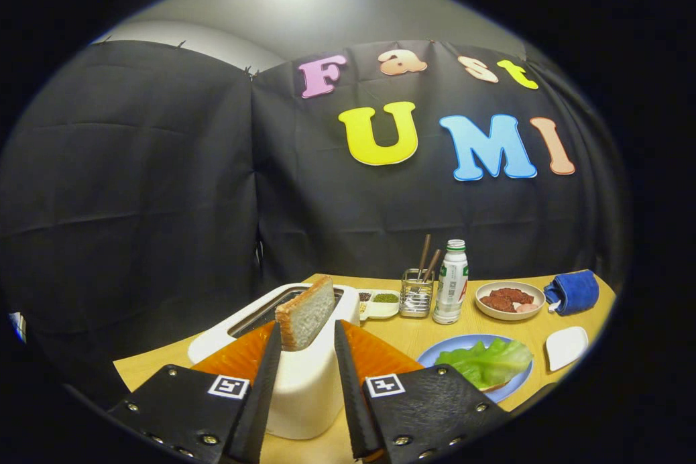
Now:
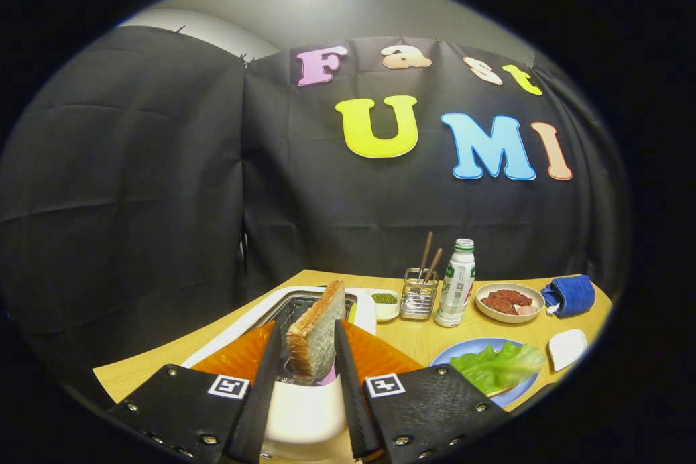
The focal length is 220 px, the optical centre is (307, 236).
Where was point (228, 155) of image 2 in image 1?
[241, 168]
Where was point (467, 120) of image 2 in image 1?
[464, 122]
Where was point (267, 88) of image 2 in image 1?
[273, 100]
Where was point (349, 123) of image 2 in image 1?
[352, 132]
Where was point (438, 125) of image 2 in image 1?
[437, 128]
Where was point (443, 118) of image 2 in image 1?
[441, 121]
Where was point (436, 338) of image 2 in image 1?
[432, 336]
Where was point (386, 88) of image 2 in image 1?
[385, 95]
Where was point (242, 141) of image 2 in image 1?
[253, 154]
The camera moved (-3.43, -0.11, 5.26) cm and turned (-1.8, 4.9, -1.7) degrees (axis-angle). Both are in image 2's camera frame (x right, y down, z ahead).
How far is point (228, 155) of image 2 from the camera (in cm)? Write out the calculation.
Match in image 1: (241, 168)
Lens distortion: too large to triangulate
Depth ≈ 85.0 cm
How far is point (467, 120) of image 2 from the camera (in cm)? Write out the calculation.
Match in image 1: (464, 122)
Lens distortion: too large to triangulate
Depth ≈ 54.2 cm
